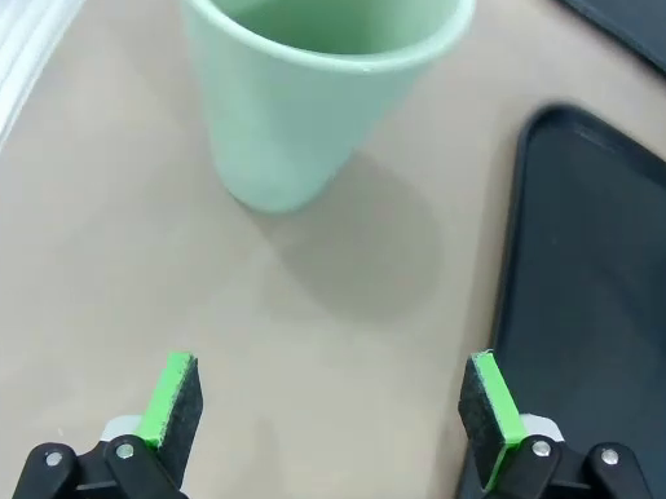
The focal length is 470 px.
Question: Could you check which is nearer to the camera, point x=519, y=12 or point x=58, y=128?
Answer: point x=58, y=128

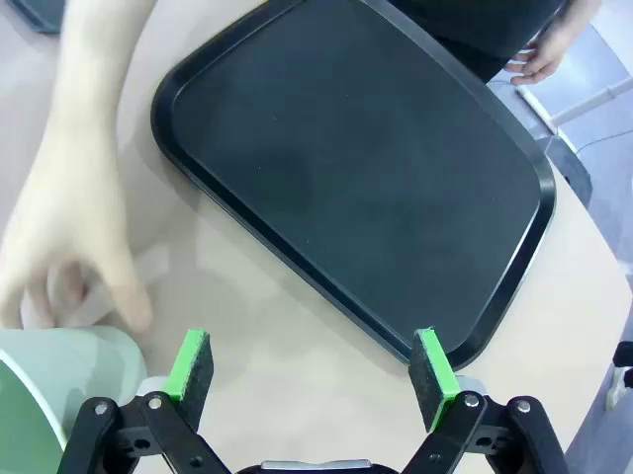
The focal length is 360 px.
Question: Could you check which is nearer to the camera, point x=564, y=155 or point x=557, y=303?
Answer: point x=557, y=303

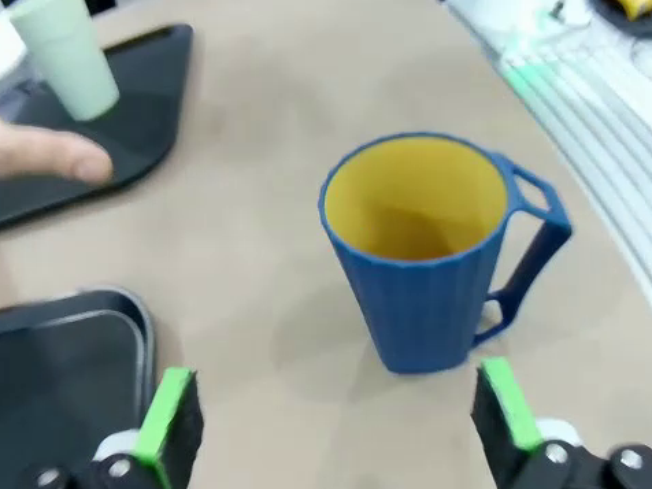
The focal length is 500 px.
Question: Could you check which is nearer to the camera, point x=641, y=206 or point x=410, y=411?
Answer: point x=410, y=411

